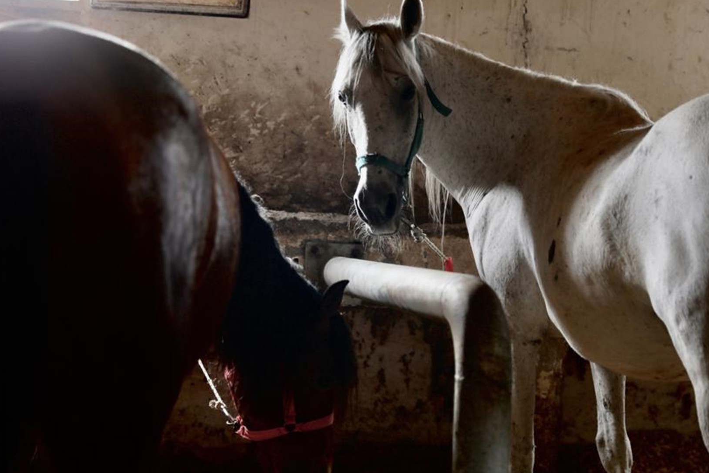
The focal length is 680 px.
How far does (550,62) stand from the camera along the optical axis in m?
3.30

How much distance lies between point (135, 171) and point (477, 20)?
9.03 ft

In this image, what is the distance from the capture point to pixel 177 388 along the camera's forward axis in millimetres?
976

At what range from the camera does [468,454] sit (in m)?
1.23

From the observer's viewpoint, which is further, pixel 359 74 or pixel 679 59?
pixel 679 59

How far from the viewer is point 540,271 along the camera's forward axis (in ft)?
6.49

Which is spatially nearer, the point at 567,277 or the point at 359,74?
the point at 567,277

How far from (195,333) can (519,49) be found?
270 cm

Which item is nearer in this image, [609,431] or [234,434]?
[609,431]

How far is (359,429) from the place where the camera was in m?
3.16

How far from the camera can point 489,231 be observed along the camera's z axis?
2.27 meters

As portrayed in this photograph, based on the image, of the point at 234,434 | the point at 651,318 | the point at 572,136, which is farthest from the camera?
the point at 234,434

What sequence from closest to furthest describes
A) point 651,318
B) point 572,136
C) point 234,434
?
point 651,318 → point 572,136 → point 234,434

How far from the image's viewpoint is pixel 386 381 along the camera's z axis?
3.19 m

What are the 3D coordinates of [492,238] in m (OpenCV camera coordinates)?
(0.46, 0.01, 2.24)

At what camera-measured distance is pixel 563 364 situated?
317cm

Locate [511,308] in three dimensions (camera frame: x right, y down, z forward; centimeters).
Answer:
(50, 23, 216)

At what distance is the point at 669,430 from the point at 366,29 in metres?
2.36

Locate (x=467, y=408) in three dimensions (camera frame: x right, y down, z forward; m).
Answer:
(0.21, 0.31, 1.23)

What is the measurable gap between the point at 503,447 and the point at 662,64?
107 inches

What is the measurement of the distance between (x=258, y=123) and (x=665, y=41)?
79.8 inches

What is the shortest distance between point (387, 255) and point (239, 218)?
194 cm

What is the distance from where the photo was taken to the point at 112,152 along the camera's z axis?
2.73ft
